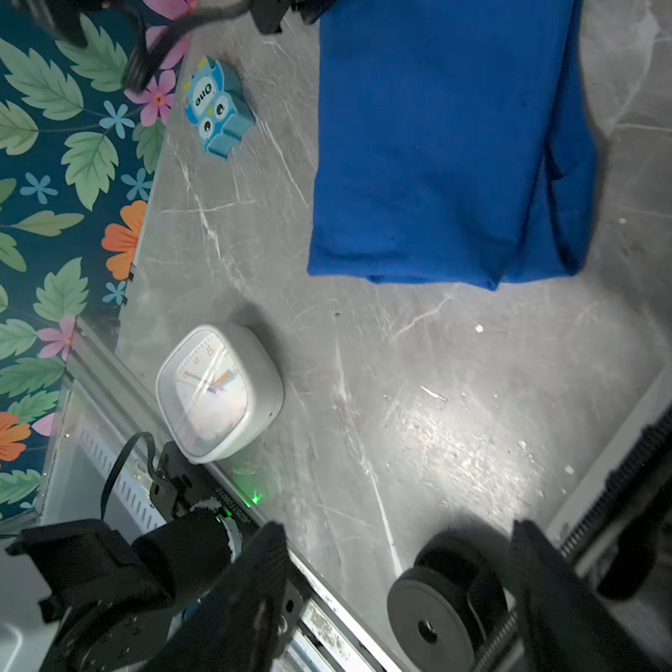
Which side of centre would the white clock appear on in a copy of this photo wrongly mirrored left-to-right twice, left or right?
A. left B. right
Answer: A. left
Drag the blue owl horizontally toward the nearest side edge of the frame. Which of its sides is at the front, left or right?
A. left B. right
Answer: A. left
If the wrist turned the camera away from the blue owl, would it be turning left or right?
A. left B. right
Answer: B. right
